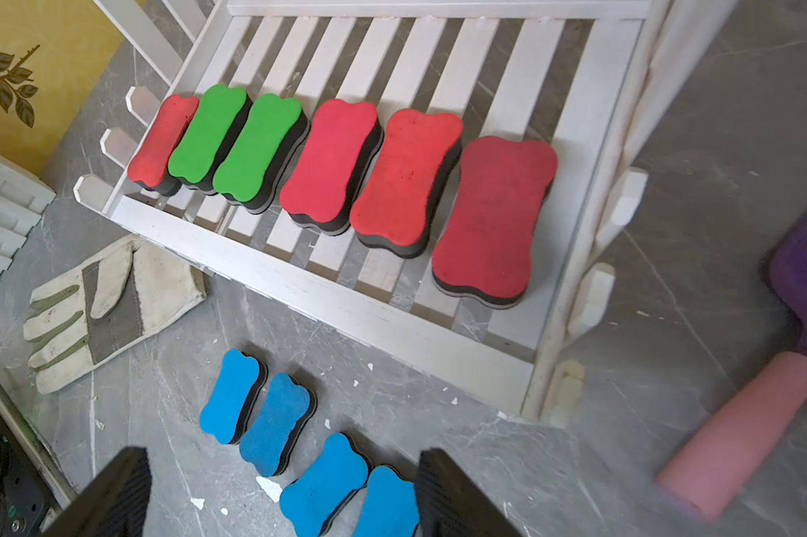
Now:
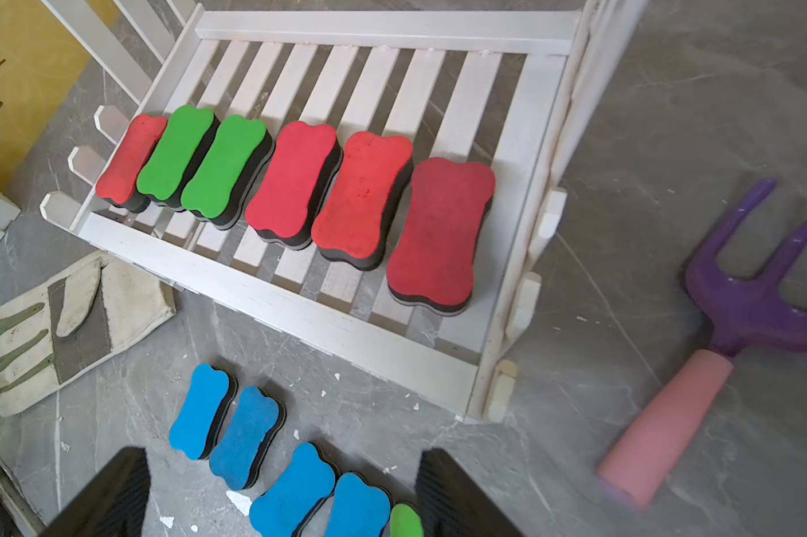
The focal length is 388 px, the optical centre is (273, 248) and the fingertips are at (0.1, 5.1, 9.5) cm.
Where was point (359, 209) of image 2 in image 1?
[402, 192]
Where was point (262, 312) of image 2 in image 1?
[296, 299]
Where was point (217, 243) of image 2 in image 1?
[249, 228]
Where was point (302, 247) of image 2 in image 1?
[339, 233]
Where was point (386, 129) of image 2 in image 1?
[430, 106]
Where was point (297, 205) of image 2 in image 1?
[334, 188]
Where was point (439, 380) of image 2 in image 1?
[488, 378]
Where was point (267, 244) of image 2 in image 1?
[301, 229]
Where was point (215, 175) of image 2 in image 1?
[247, 157]
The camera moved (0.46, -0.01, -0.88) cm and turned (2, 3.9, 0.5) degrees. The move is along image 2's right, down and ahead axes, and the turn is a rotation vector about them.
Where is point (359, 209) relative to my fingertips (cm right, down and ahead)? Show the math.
Match in image 1: (402, 192)
Lens distortion: small
Corrected for the turn = (402, 192) rotated by (-2, -3.9, -0.5) degrees = (372, 206)
Disparity in x = 372 - 359 = 13 px
Pixels from centre = 372 - 273 = 99 px
Depth = (focal length * move right - pixels from centre * move ahead) / disparity = (388 * 0.46 - 99 * (-0.88)) / 13 = (178.48 - (-87.12)) / 13 = 265.6 / 13 = 20.4 cm
Right of the camera: about 4.5 cm
Down from the camera: about -1.9 cm
From the fingertips = (right, down, depth) - fingertips = (4.5, -1.9, 20.4) - (0.1, 5.1, 9.5) = (4.4, -7.0, 10.9) cm
Between the fingers? no
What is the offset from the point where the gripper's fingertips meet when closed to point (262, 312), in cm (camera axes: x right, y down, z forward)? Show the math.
Match in image 1: (296, 299)
Lens distortion: small
Corrected for the turn = (296, 299) rotated by (-2, -3.9, -0.5) degrees = (270, 313)
Disparity in x = 270 - 262 = 8 px, too small to triangulate
Estimated depth: about 21.6 cm
Right of the camera: about -0.7 cm
Down from the camera: about 3.3 cm
From the fingertips = (right, down, depth) - fingertips = (-0.7, 3.3, 21.6) - (0.1, 5.1, 9.5) = (-0.8, -1.8, 12.1) cm
Between the fingers? no
